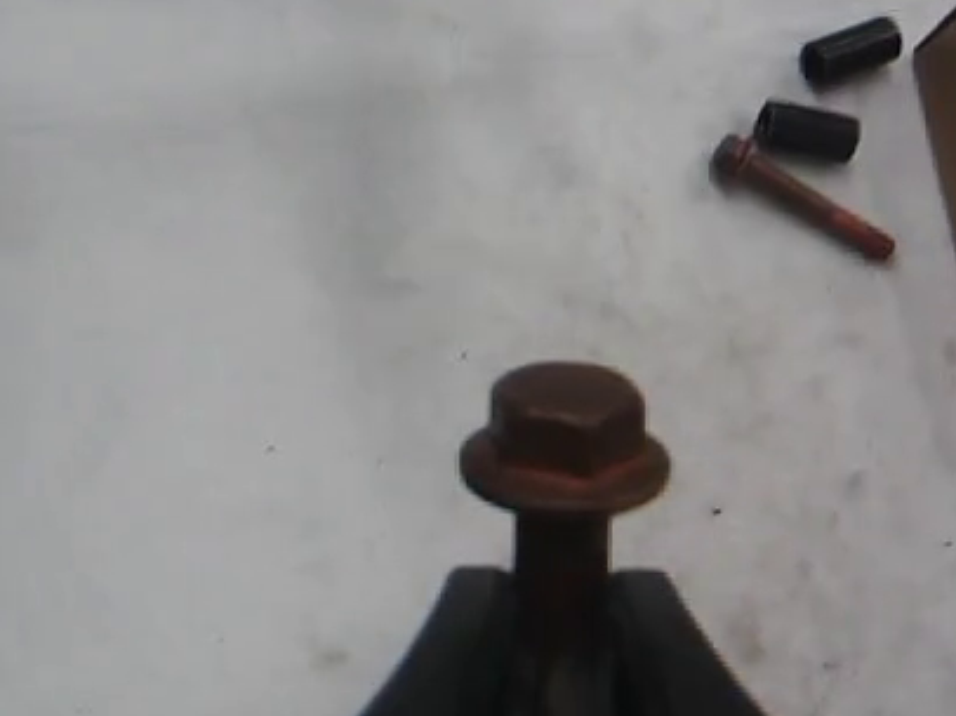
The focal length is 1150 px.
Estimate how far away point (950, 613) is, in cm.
39.4
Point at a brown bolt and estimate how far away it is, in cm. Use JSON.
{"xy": [738, 161], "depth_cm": 40.2}
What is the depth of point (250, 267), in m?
0.374
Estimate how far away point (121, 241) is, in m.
0.367
